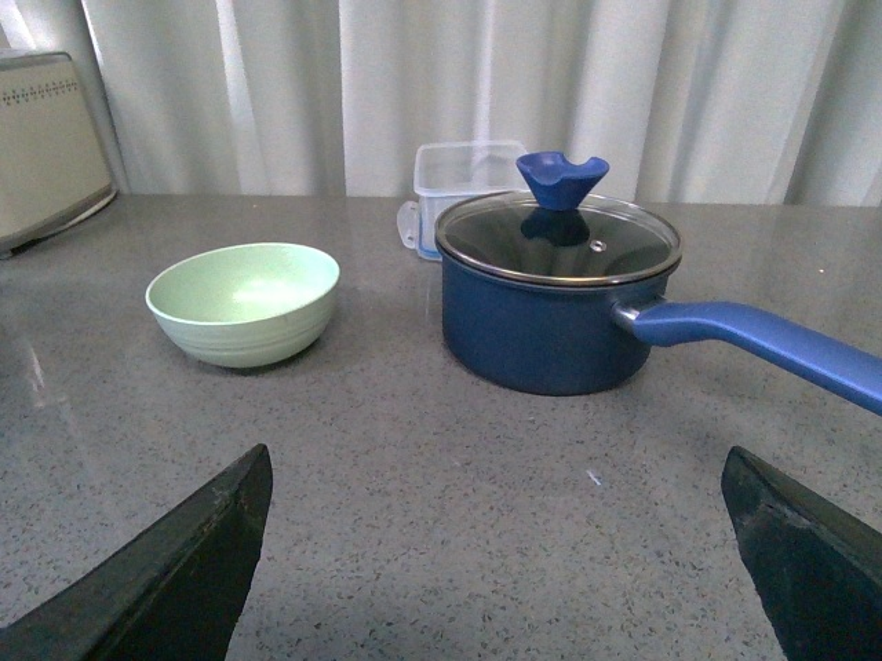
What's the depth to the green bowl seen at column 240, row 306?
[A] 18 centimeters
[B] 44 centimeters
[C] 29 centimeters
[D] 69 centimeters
[B] 44 centimeters
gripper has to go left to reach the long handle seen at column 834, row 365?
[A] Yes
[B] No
[B] No
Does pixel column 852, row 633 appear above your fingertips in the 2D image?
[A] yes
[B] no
[B] no
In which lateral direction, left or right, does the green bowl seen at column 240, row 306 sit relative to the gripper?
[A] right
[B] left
[B] left
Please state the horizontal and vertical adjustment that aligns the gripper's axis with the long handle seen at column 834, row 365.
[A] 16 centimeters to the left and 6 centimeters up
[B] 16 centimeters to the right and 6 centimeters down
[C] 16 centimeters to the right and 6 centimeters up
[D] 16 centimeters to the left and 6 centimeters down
[B] 16 centimeters to the right and 6 centimeters down
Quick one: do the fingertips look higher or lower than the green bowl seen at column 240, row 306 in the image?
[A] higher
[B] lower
[B] lower
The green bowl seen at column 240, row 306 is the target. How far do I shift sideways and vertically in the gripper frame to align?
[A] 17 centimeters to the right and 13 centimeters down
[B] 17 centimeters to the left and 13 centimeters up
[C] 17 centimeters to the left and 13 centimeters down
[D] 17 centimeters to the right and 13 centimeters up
[C] 17 centimeters to the left and 13 centimeters down
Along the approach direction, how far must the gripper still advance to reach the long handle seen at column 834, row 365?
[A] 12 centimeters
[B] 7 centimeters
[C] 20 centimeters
[A] 12 centimeters
